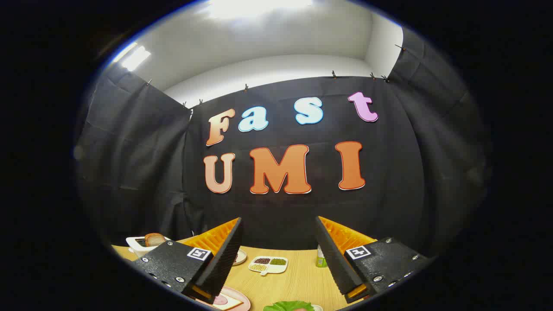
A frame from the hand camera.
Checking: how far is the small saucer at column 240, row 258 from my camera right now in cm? roughly 49.7 cm
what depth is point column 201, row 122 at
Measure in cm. roughly 119.2 cm
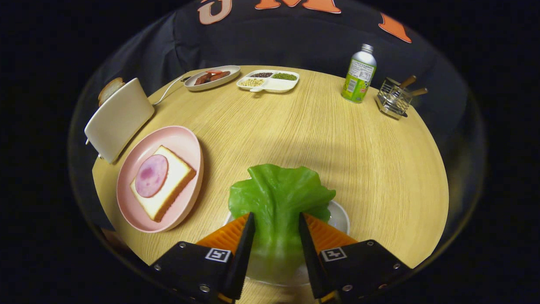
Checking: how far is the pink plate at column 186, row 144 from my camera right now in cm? roughly 21.7 cm
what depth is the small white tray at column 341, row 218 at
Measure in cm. roughly 13.5 cm
